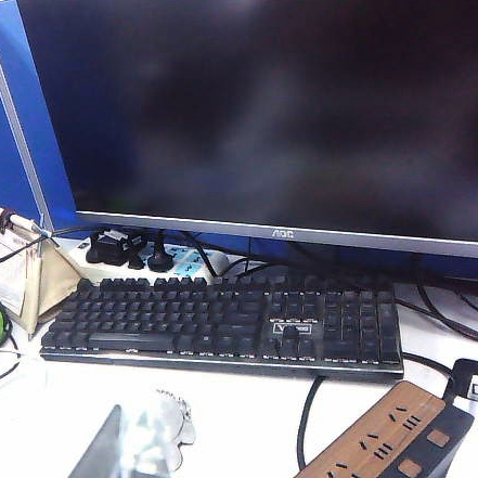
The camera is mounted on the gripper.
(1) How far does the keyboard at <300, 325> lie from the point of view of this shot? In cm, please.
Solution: 56.3 cm
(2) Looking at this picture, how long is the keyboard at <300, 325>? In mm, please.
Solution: 423 mm
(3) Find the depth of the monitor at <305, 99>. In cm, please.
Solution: 46.6 cm
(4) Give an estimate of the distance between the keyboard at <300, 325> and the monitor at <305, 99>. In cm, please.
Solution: 25.5 cm
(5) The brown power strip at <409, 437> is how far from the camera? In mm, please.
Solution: 415 mm
